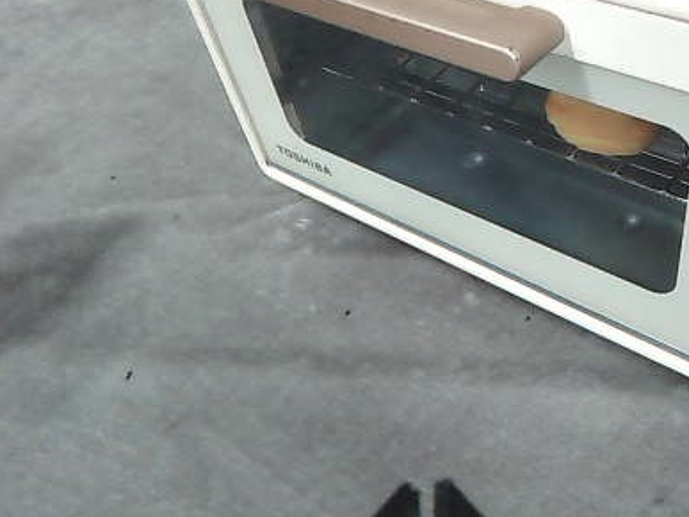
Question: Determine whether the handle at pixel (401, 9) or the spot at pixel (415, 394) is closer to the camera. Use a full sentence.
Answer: Between the spot at pixel (415, 394) and the handle at pixel (401, 9), the nearer to the camera turns out to be the handle at pixel (401, 9).

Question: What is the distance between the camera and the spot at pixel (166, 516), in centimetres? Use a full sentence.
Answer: From where the picture was taken, the spot at pixel (166, 516) is about 39.4 centimetres away.

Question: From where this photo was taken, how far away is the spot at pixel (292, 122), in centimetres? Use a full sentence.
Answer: The camera sees the spot at pixel (292, 122) at a depth of 46.1 centimetres.

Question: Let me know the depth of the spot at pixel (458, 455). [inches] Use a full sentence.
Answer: From the lens, the spot at pixel (458, 455) is about 14.8 inches away.

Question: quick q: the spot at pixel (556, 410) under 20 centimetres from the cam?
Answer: No

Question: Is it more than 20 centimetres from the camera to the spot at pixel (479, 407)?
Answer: Yes

